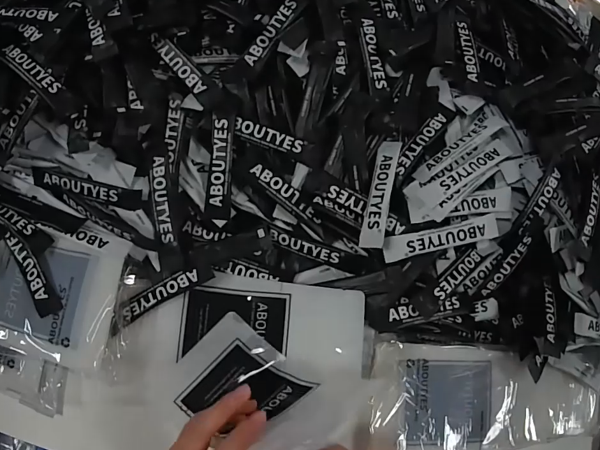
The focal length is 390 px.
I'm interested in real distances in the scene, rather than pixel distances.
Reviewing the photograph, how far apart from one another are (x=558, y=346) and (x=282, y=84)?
0.398 m

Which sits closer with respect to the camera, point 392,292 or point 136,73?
point 136,73

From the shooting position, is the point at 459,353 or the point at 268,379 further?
the point at 459,353

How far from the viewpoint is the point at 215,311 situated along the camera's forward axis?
366 mm

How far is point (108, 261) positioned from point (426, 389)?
0.322m

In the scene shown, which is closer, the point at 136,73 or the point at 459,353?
the point at 136,73

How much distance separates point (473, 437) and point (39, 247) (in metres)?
0.456

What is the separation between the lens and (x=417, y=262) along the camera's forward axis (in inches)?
14.93

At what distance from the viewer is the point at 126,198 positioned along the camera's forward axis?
341 mm

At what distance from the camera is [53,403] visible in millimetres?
301

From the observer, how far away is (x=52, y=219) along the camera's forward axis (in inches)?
12.24

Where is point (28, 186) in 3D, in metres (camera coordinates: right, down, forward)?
(-0.267, -0.043, 0.316)

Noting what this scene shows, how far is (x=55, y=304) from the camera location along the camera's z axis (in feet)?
0.950

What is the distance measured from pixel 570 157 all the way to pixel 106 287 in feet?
1.577

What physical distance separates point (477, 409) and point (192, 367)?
285mm

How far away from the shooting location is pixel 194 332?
1.165 ft

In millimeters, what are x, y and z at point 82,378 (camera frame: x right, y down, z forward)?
(-212, 146, 315)

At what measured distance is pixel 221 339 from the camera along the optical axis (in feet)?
1.155

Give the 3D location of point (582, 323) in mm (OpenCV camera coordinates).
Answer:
(311, 102, 338)

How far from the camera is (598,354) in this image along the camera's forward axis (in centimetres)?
34.8

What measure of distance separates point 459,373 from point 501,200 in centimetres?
18.5
